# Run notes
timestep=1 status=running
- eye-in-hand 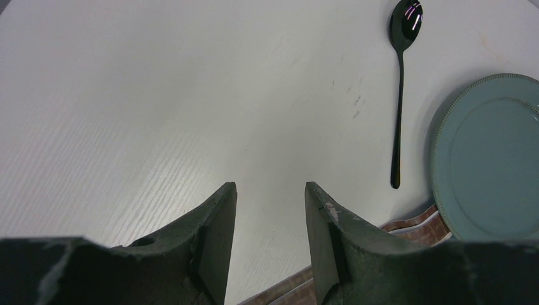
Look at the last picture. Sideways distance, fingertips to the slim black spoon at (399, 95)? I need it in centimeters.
14.6 cm right
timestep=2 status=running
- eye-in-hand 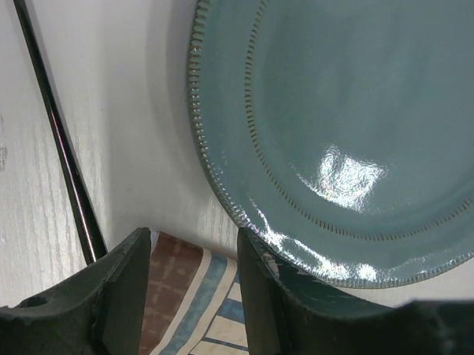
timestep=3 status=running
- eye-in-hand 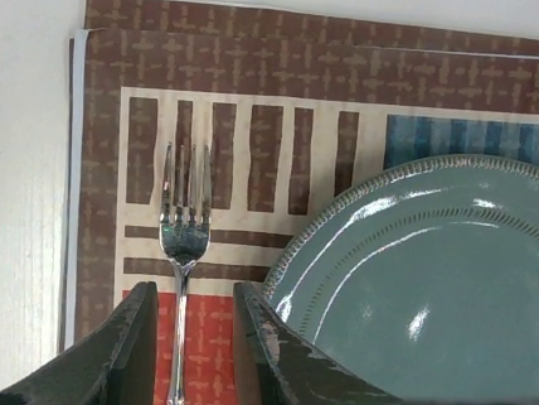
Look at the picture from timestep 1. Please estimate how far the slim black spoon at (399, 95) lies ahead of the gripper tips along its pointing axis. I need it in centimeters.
16.6 cm
